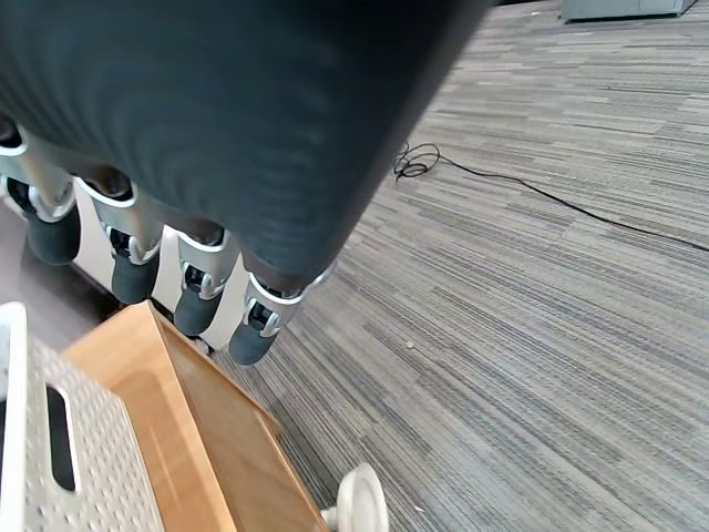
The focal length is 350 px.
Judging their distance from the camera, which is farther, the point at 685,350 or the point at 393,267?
the point at 393,267

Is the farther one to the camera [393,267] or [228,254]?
[393,267]

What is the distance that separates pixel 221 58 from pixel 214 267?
0.084 metres

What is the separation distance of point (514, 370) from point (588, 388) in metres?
0.122

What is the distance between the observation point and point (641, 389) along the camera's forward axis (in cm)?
59.5

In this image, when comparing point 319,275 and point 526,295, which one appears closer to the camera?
point 319,275

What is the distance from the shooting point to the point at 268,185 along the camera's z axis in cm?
6.7

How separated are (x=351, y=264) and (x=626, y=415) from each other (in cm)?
68.9

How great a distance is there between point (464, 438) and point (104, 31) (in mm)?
733

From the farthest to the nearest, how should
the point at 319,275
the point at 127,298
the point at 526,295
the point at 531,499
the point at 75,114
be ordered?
the point at 526,295 > the point at 531,499 > the point at 127,298 > the point at 319,275 > the point at 75,114

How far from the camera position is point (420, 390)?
2.401 feet

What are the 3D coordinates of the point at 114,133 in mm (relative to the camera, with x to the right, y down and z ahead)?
(-42, -28, 66)

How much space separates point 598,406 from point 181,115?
0.784 meters

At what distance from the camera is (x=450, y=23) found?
0.049 m

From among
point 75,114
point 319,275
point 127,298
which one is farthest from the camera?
point 127,298

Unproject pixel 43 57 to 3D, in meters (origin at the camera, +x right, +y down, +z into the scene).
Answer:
(-0.048, -0.037, 0.056)

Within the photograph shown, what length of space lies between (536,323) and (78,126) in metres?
0.837

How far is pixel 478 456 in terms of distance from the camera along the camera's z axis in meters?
0.627

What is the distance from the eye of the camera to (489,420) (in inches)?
25.82

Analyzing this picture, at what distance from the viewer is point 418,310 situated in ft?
2.787

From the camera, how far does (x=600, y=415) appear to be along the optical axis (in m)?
0.614

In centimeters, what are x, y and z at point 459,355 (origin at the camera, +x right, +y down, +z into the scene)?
(26.0, 15.5, 75.1)

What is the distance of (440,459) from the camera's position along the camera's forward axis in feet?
2.112
